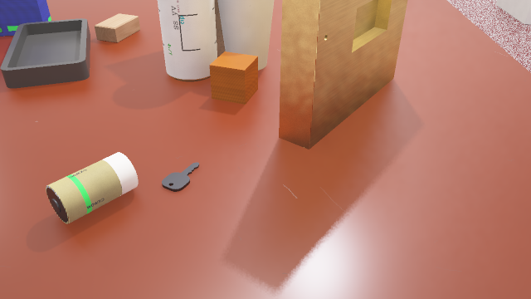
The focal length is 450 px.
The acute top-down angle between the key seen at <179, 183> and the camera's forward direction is 30 deg.
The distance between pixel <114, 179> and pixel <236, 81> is 0.195m.
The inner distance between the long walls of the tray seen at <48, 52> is 0.081m.
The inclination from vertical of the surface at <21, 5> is 0 deg.
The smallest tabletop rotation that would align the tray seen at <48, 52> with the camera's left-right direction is 73 deg.
